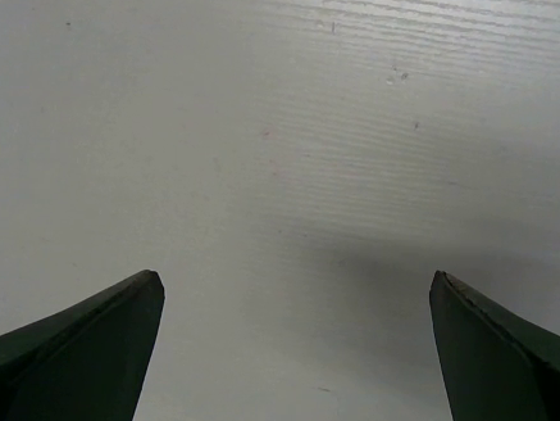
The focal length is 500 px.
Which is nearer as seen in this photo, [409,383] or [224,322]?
[409,383]

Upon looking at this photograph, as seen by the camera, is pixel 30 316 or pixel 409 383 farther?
pixel 30 316

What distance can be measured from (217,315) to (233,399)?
0.06 metres

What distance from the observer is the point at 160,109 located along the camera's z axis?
27.9 cm

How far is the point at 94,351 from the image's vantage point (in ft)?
0.35

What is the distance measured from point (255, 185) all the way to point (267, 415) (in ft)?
0.47

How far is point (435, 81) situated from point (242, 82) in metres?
0.10

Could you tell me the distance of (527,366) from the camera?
80mm

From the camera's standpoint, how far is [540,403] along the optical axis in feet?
0.25

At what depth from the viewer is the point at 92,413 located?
0.349ft

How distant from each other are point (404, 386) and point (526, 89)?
16.4 cm

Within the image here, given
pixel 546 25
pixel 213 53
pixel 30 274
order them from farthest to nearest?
pixel 30 274, pixel 213 53, pixel 546 25

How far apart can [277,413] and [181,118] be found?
18.2 centimetres

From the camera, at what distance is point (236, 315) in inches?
11.59

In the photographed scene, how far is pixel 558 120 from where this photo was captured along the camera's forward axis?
211 millimetres

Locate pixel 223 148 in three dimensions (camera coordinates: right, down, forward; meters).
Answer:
(-0.029, -0.033, 0.271)

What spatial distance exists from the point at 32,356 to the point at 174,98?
0.21m

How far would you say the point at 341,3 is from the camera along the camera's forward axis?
23.2cm

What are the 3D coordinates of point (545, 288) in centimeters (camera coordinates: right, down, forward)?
(12.7, 3.7, 22.9)

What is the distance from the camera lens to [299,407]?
295mm

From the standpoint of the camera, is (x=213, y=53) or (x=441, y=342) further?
(x=213, y=53)

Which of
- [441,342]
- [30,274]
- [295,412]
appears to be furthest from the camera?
[30,274]

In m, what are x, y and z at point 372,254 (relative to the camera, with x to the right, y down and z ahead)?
(0.048, 0.023, 0.256)
